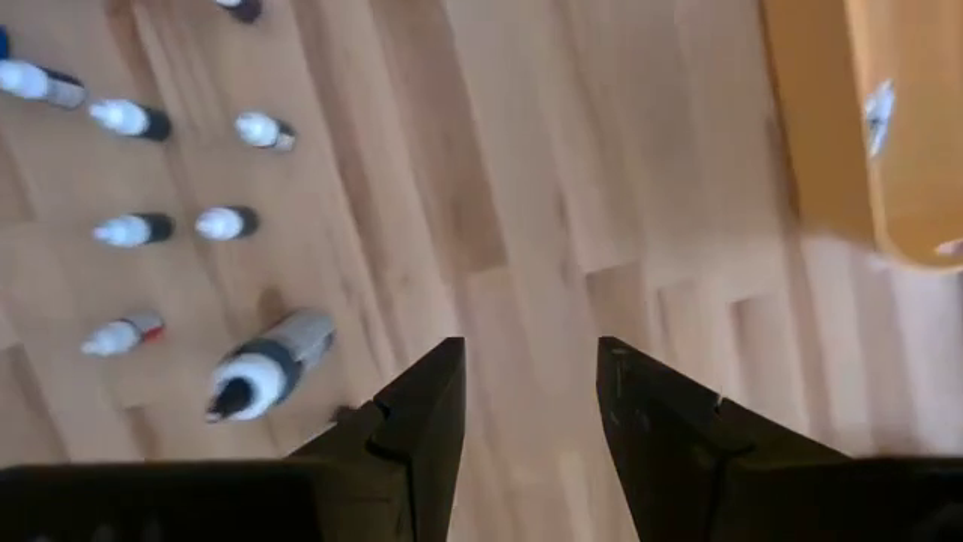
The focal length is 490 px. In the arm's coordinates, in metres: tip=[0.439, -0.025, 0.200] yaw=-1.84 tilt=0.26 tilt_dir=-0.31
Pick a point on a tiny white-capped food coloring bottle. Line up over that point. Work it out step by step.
Tiny white-capped food coloring bottle: at (131, 330)
Spot straight below the gripper: (502, 269)
Error right in the image ≈ -0.216 m
Error up in the image ≈ -0.033 m
Image right, in the arm's axes = (cos(yaw), sin(yaw)) = (cos(-1.84), sin(-1.84)) = (-0.266, -0.964)
Image up, in the arm's axes = (-sin(yaw), cos(yaw)) = (0.964, -0.266)
Move = error right × image right + error up × image up = -0.216 × (-0.266, -0.964) + (-0.033) × (0.964, -0.266) = (0.026, 0.217) m
Goal = tip + move = (0.439, -0.025) + (0.026, 0.217) = (0.465, 0.192) m
Length of the move = √(0.026² + 0.217²) = 0.219 m
Lined up before moving (within 0.02 m)? 0.219 ≥ 0.02, so no
